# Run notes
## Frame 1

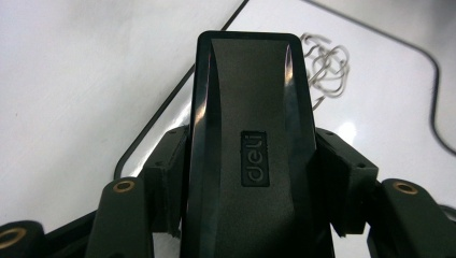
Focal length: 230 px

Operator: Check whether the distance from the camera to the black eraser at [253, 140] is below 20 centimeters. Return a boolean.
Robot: true
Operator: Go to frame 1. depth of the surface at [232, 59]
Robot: approx. 8.9 centimeters
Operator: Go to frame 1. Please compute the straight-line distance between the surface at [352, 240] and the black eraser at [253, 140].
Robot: approx. 7.7 centimeters
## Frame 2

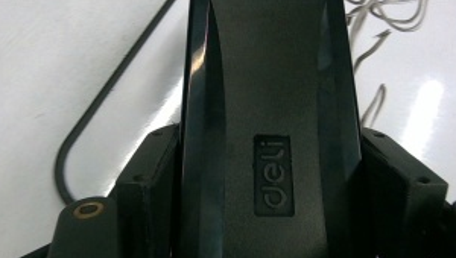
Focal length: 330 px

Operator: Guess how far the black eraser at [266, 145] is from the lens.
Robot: approx. 7.7 centimeters
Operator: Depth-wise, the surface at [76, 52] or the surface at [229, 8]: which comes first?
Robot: the surface at [229, 8]
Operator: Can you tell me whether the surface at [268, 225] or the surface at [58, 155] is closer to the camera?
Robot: the surface at [268, 225]
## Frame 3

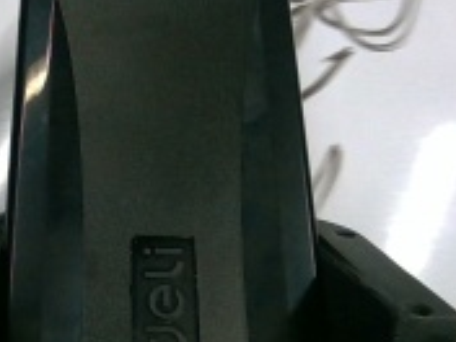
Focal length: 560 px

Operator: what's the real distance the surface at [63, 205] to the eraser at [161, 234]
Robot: approx. 1.4 centimeters
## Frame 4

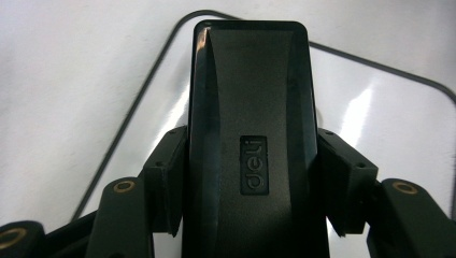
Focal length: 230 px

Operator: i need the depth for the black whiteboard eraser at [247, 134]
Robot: approx. 7.8 centimeters
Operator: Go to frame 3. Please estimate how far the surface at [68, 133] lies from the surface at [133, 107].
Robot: approx. 1.0 centimeters
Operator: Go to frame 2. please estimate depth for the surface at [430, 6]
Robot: approx. 13.6 centimeters
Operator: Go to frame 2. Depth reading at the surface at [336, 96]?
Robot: approx. 8.2 centimeters
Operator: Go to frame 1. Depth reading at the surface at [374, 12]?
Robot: approx. 20.6 centimeters
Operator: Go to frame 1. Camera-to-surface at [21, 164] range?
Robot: approx. 12.3 centimeters
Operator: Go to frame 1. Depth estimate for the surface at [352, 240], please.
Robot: approx. 10.9 centimeters
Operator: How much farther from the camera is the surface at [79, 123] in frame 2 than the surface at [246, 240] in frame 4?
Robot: 4.9 centimeters
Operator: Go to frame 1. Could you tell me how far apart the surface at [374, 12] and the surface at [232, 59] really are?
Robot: approx. 19.1 centimeters
